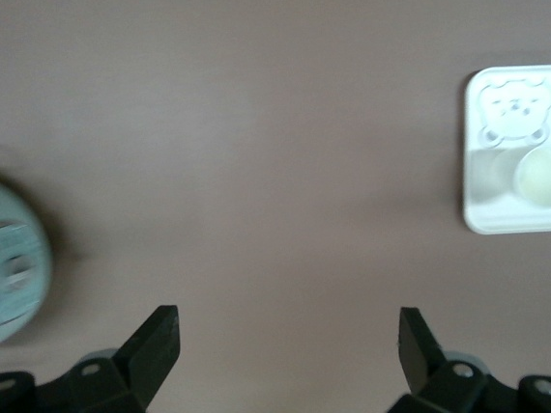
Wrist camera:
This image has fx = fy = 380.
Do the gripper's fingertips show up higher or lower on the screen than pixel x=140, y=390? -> Higher
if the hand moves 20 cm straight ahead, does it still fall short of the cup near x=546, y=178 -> Yes
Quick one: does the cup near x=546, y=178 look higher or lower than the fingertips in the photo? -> Higher
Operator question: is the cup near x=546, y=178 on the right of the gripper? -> Yes
